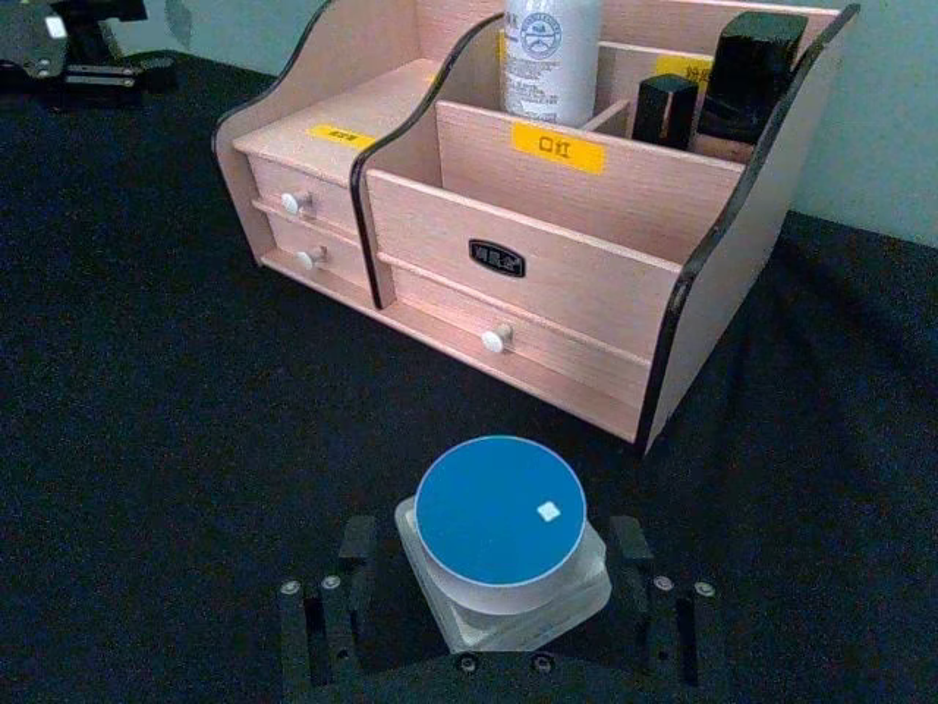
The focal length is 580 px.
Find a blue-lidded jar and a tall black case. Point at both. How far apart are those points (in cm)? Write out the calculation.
Blue-lidded jar: pixel (500, 512), depth ≈ 17.8 cm
Tall black case: pixel (749, 82), depth ≈ 22.7 cm
Gap in the image plane ≈ 18.6 cm
Depth gap = 22.7 - 17.8 = 4.9 cm
Straight-line distance = √(gap in the image plane² + depth gap²) = √(18.6² + 4.9²) = 19.2 cm
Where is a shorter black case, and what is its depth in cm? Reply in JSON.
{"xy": [669, 110], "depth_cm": 25.2}
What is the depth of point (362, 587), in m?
0.137
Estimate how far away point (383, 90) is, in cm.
38.2
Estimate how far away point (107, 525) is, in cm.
24.9
